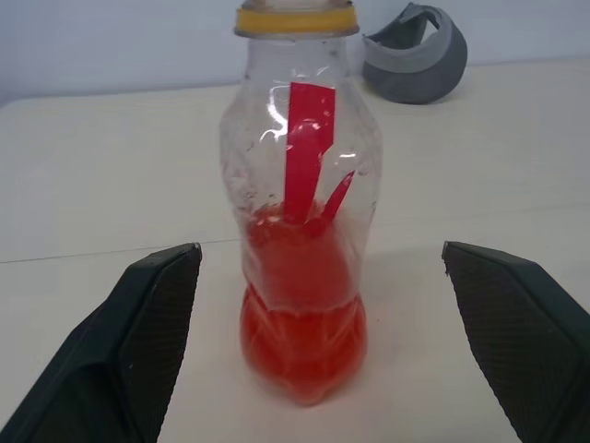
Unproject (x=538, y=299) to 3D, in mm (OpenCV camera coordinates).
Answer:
(45, 14, 66)

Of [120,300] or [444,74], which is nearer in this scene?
[120,300]

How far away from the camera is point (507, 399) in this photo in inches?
2.91

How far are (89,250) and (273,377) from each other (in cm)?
18.0

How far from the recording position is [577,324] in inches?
2.41

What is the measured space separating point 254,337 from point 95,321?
10.3cm

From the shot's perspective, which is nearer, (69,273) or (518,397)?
(518,397)

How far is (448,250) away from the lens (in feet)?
0.343

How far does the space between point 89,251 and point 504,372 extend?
27.3 cm

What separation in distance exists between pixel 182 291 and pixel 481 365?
7.3 centimetres

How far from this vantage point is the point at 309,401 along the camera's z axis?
16.7cm

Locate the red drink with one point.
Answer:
[301, 337]

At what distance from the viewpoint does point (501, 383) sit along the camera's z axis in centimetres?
7.5

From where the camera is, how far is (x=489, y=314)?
0.078m

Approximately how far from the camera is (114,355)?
5.7 centimetres

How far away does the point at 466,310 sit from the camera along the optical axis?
0.090 meters

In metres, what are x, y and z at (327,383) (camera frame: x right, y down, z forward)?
(0.015, 0.073, 0.164)

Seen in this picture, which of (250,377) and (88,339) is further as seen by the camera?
(250,377)
